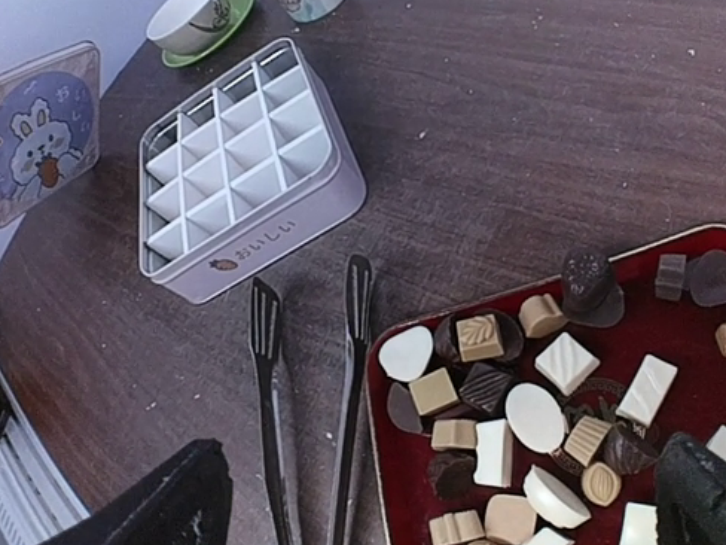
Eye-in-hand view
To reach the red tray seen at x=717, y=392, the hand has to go right.
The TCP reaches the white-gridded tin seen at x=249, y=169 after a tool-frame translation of 5.7 inches to the left, 1.5 inches down and 11.3 inches forward.
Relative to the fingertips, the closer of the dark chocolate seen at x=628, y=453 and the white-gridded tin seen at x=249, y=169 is the dark chocolate.
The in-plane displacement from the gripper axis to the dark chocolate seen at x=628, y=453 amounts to 3.6 inches to the right and 4.2 inches down.
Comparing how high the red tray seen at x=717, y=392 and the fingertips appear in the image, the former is higher.
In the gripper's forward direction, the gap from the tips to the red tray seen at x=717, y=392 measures 4.2 inches.
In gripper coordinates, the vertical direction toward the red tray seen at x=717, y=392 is down.
